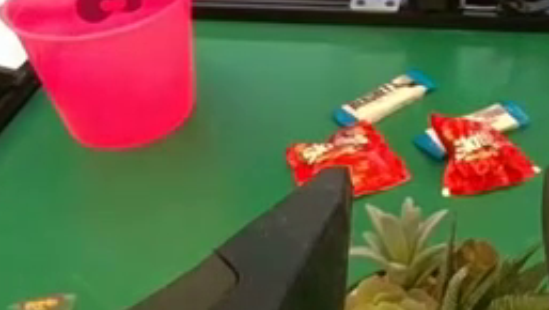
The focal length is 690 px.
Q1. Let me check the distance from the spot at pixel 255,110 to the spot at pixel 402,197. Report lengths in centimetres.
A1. Around 16.6 centimetres, point to point.

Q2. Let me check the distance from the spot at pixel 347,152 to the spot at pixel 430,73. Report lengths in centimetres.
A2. Around 13.6 centimetres, point to point.

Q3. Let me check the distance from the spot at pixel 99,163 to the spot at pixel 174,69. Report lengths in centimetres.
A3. Around 9.6 centimetres, point to point.

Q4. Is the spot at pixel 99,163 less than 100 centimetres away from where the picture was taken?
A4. Yes.

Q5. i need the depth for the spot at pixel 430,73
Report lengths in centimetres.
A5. It's roughly 62.3 centimetres from the lens.

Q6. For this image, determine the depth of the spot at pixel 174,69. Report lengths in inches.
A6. Maybe 22.3 inches.

